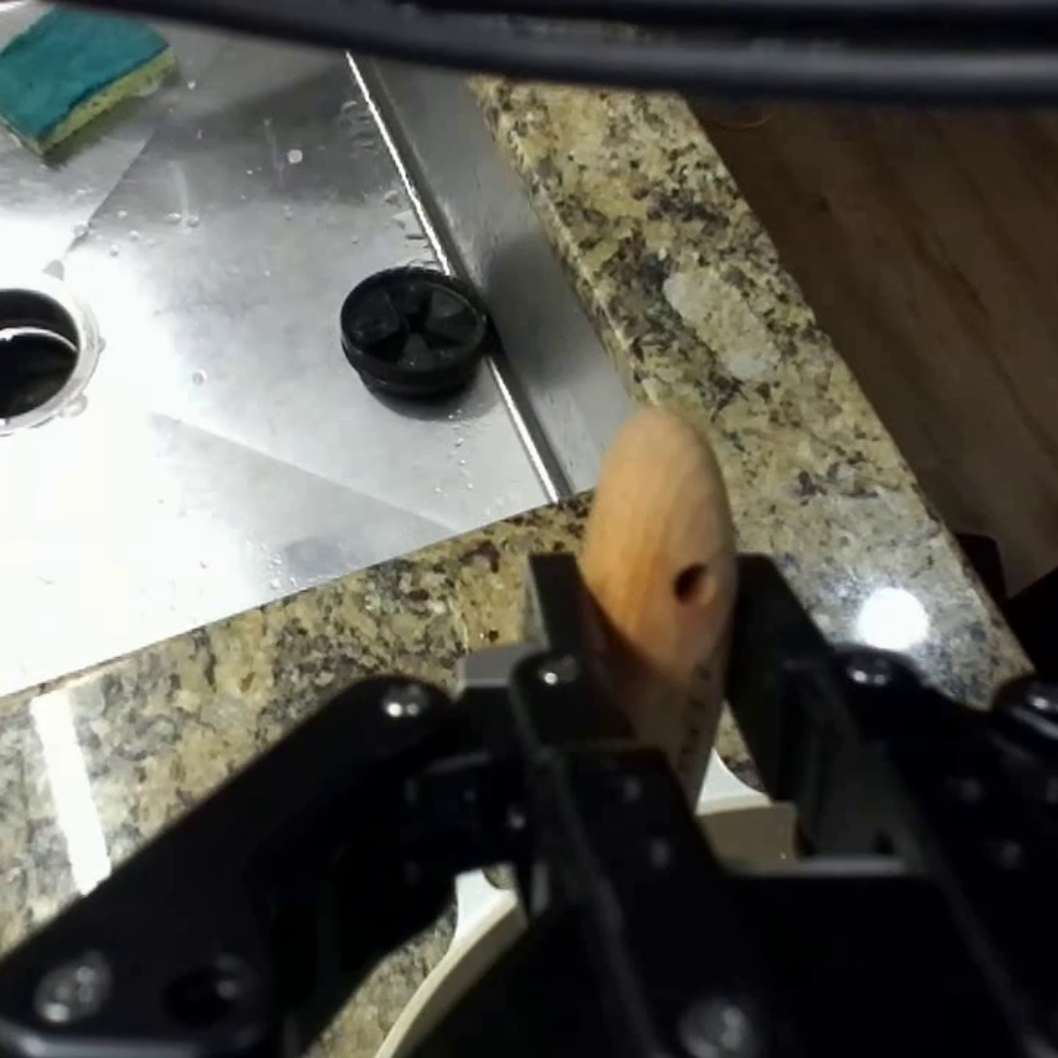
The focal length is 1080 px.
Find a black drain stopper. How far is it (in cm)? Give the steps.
Location: (416, 332)
Opposite edges: (343, 349), (490, 319)
Size in pixels = √((490 - 343)² + (349 - 319)²) = 150 px
Real size ≈ 8.7 cm
Distance = focal length · real size / size in pixels = 1080 · 8.7 / 150 = 62.6 cm
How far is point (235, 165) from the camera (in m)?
0.69
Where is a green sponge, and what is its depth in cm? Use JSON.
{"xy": [62, 75], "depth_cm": 67.7}
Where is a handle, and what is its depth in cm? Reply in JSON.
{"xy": [656, 513], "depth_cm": 15.2}
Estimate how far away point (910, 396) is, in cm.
148.0
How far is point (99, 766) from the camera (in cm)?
38.2
